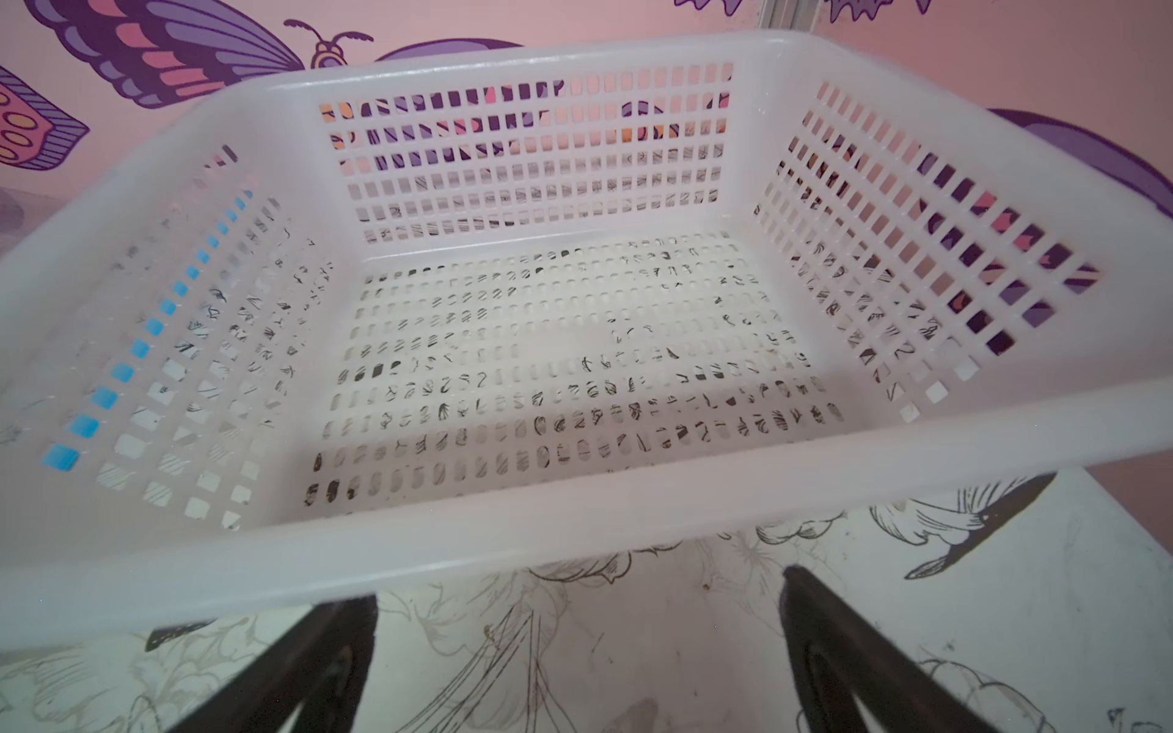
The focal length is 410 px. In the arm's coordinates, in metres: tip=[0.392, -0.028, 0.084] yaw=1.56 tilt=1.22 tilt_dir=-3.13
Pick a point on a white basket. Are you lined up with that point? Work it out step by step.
White basket: at (417, 286)
Going straight down, the gripper lands at: (588, 661)
Offset right in the image ~ -0.112 m
Offset up in the image ~ 0.194 m
Image right, in the arm's axes = (cos(yaw), sin(yaw)) = (cos(1.56), sin(1.56)) = (0.011, 1.000)
Image up, in the arm's axes = (-sin(yaw), cos(yaw)) = (-1.000, 0.011)
Move = offset right * image right + offset up * image up = -0.112 * (0.011, 1.000) + 0.194 * (-1.000, 0.011) = (-0.195, -0.110) m
Goal = tip + move = (0.392, -0.028) + (-0.195, -0.110) = (0.197, -0.138) m
Length of the move = sqrt((-0.195)**2 + (-0.110)**2) = 0.224 m
Lined up (within 0.02 m)? 0.224 >= 0.02, so no
